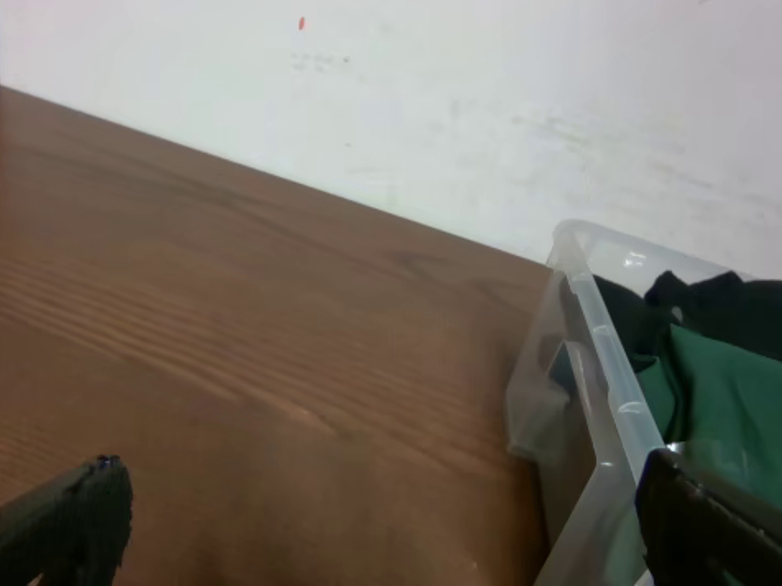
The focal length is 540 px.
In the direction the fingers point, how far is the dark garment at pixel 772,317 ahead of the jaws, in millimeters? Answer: Projected onto the approach axis, the distance from the fingertips to the dark garment at pixel 772,317 comes to 193 mm.
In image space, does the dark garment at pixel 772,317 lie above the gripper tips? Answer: Yes.
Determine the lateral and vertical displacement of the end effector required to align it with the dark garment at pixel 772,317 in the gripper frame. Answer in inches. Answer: To center the dark garment at pixel 772,317 on the tool axis, the gripper moves 9.0 in to the right and 2.9 in down.
